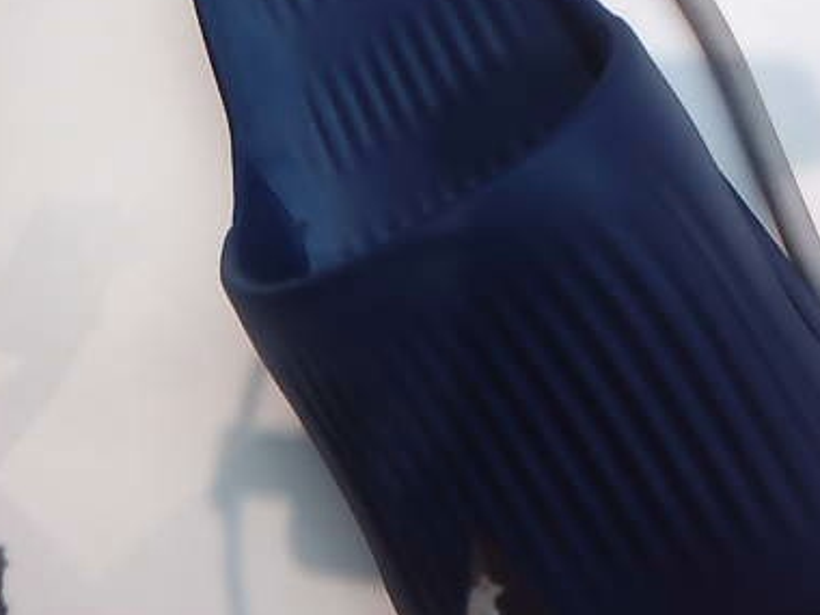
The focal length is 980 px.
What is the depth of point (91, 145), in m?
0.31
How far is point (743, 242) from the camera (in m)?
0.17
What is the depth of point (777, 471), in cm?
16.4
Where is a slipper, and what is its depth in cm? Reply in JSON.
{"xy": [585, 406], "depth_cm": 17.0}
